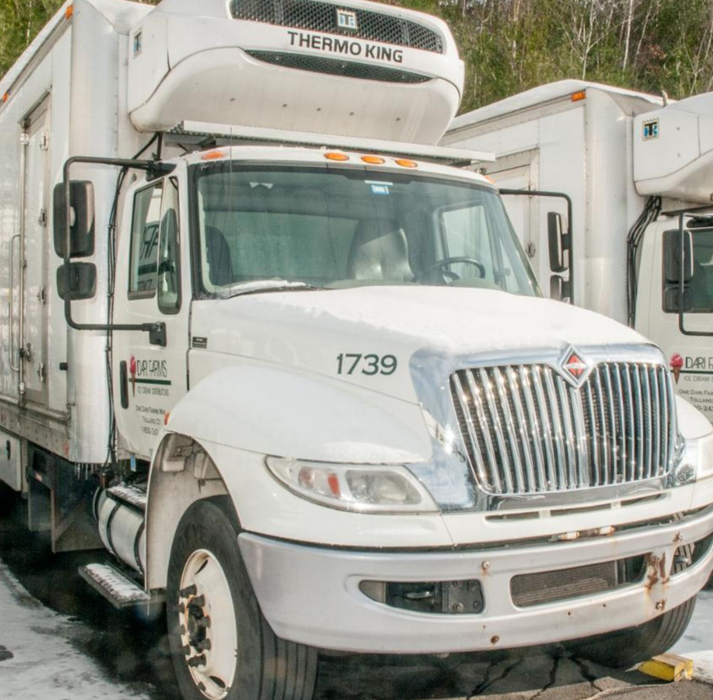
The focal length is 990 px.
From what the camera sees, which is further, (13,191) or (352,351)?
(13,191)

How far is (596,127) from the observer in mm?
8083

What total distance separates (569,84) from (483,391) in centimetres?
525

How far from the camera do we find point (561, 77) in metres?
26.3

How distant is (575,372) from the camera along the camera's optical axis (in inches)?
157

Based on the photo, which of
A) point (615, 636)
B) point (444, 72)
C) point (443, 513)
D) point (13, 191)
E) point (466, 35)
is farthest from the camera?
point (466, 35)

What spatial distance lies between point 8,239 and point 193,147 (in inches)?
111

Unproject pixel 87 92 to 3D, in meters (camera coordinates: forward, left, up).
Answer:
(5.89, 1.62, 1.55)

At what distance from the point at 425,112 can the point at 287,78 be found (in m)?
1.06

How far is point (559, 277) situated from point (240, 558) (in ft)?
10.7

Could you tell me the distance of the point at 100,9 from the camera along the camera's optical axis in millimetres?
6033

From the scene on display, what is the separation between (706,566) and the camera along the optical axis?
4.41 meters

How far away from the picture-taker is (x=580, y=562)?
382cm

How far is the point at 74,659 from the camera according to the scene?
5321 mm

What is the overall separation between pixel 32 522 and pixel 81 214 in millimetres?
3168

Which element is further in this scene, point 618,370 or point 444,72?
point 444,72

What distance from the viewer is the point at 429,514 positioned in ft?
11.9

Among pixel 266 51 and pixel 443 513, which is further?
pixel 266 51

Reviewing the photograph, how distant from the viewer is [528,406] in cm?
386

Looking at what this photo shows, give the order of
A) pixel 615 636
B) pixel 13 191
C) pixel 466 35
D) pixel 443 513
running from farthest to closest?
1. pixel 466 35
2. pixel 13 191
3. pixel 615 636
4. pixel 443 513

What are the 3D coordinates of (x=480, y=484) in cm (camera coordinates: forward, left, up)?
(371, -47, -50)

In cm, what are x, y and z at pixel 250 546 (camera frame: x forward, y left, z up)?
(375, 40, -75)

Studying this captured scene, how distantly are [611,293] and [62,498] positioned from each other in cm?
452
